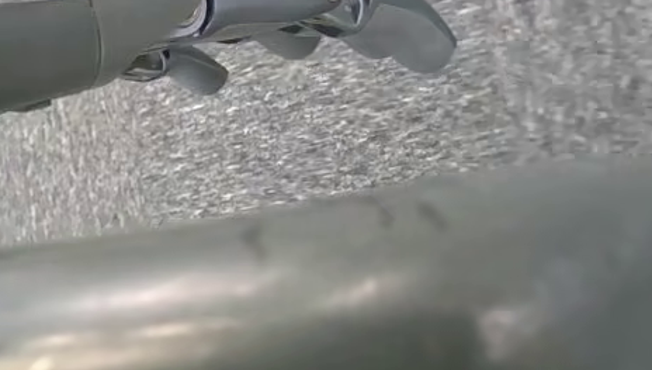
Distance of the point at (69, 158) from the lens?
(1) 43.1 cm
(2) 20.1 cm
(1) 43.1 cm
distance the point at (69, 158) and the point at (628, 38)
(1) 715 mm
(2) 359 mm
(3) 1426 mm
(2) 359 mm
